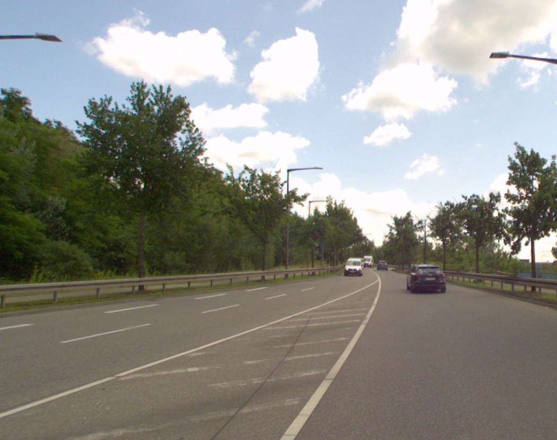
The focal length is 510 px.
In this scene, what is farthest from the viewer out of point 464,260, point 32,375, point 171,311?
point 464,260

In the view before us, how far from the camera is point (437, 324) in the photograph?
12169mm

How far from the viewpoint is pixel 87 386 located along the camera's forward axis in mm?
7344

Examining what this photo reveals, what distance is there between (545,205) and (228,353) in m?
16.5

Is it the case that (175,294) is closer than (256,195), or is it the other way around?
(175,294)

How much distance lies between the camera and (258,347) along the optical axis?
996 cm

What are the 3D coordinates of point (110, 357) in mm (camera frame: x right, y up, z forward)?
(-2702, -2338, 9587)

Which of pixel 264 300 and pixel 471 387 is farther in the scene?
pixel 264 300

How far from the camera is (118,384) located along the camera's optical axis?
292 inches

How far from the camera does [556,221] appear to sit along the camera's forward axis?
1966 cm

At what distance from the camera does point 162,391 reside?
6.71 meters

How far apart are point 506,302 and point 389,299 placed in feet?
16.7

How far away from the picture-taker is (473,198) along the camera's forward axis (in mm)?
33317

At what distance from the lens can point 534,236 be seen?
2094 cm

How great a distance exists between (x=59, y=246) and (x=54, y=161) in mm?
6957

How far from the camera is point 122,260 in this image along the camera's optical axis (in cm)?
3658

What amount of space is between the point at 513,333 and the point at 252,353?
17.9 feet

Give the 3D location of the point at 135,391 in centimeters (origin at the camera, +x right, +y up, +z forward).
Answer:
(-166, -209, 680)

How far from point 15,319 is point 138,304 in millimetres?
5040

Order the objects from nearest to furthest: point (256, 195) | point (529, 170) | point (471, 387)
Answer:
point (471, 387) → point (529, 170) → point (256, 195)

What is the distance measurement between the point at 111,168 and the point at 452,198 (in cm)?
2204

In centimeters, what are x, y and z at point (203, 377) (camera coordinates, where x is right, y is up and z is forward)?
(-97, -218, 754)

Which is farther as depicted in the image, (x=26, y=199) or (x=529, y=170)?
(x=26, y=199)
